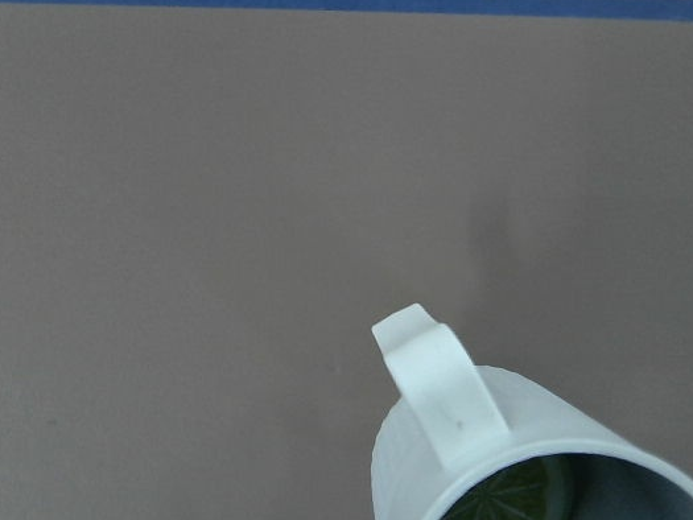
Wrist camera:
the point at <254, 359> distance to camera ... 0.269 metres
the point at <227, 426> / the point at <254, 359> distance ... 0.033 metres
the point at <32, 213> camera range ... 0.259 metres
